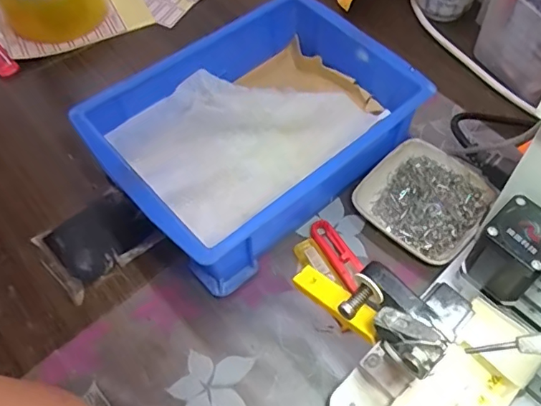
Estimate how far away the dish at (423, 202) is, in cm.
43.3
